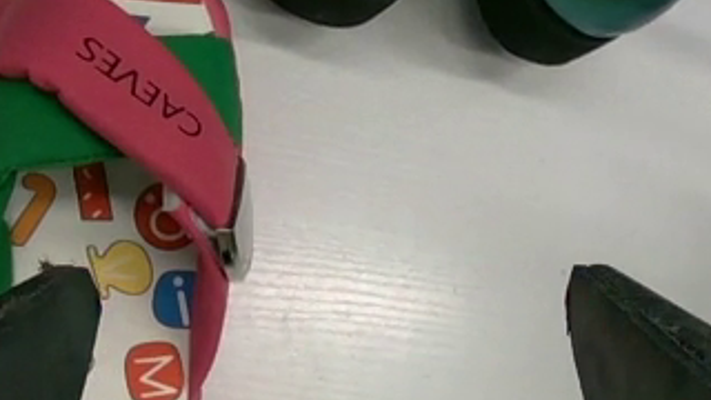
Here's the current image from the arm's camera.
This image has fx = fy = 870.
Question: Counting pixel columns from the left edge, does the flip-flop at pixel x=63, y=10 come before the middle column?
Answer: Yes.

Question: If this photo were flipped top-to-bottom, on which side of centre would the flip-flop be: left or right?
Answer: Left.

